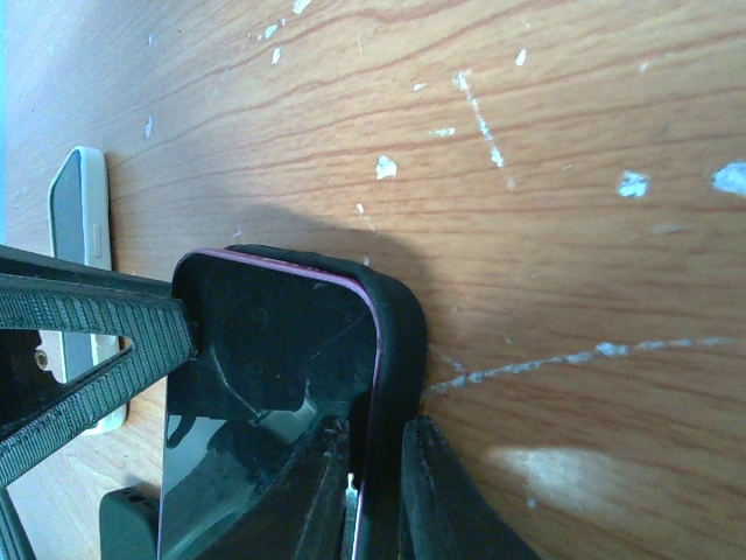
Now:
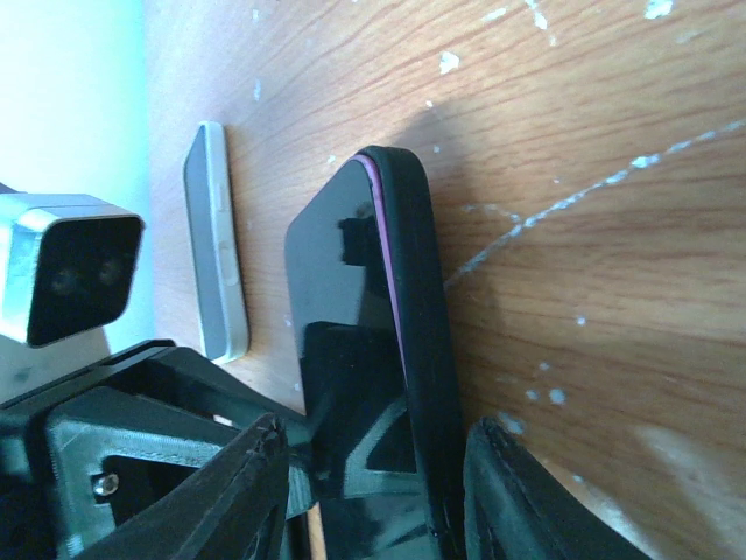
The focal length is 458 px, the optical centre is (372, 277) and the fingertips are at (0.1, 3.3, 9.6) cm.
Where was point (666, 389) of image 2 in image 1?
out of view
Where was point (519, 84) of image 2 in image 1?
[468, 219]
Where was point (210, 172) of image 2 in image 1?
[85, 207]
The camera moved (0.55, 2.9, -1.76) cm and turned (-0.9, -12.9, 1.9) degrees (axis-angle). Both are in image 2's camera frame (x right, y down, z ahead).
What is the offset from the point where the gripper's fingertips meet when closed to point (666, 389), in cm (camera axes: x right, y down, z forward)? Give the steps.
In image 1: out of view, so can't triangulate
Depth: about 7.8 cm
Right of the camera = (x - centre x) * depth / focal length = (666 - 372) * 7.8 / 458 = 5.0 cm
Down from the camera = (y - centre y) * depth / focal length = (389 - 277) * 7.8 / 458 = 1.9 cm
From the fingertips = (right, down, depth) - fingertips = (5.0, 1.9, 7.8) - (0.1, 3.3, 9.6) = (4.9, -1.4, -1.8) cm
Is that point where the fingertips would close? no
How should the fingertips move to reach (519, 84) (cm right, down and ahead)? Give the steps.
In image 1: (468, 219)
Lens distortion: small
Without the rotation = (468, 219) rotated by (0.9, 12.9, -1.9) degrees = (581, 202)
Shift in y = 202 - 84 = 118 px
Pixels from centre = 202 - 277 = -75 px
Depth = (focal length * move down - pixels from centre * move ahead) / shift = (458 * 2.9 - (-75) * (-1.76)) / 118 = (1328.2 - 132) / 118 = 1196.2 / 118 = 10.1 cm
Right of the camera = (x - centre x) * depth / focal length = (519 - 372) * 10.1 / 458 = 3.2 cm
Down from the camera = (y - centre y) * depth / focal length = (84 - 277) * 10.1 / 458 = -4.3 cm
From the fingertips = (right, down, depth) - fingertips = (3.2, -4.3, 10.1) - (0.1, 3.3, 9.6) = (3.1, -7.6, 0.5) cm
Is that point where the fingertips would close? no
